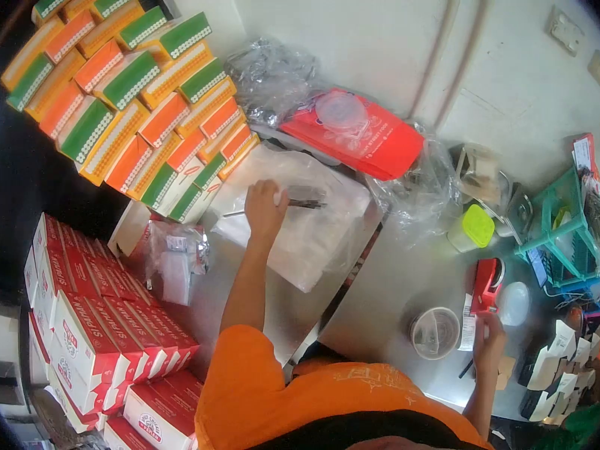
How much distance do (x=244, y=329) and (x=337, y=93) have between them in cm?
65.1

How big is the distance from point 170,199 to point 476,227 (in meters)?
0.78

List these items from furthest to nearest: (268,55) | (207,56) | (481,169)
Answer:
(268,55) → (481,169) → (207,56)

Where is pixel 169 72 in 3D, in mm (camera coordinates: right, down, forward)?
(-254, -296, 323)

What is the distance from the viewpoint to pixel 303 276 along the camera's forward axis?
569 millimetres

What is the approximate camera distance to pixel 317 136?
1.959ft

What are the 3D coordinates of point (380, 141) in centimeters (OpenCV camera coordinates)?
(21.6, -22.6, 56.8)

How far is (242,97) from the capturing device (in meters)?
0.61

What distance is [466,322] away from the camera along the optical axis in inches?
18.33

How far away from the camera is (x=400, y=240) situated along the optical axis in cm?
57.9

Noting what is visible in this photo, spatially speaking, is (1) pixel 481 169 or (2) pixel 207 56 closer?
(2) pixel 207 56

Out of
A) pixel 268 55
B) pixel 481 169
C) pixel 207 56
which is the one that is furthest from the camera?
pixel 268 55

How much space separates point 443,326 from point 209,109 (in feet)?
2.48

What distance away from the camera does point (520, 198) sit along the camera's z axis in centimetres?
47.9

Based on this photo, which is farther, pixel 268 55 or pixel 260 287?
pixel 268 55

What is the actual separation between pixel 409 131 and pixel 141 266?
3.029 ft

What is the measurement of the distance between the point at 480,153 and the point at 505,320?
506 millimetres

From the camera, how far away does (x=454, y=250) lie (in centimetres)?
62.7

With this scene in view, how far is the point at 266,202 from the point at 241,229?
19.6 cm

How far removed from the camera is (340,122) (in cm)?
58.8

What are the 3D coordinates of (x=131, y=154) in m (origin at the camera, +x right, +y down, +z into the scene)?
(-0.329, -0.138, 0.349)

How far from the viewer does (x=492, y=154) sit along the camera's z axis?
1.642 ft
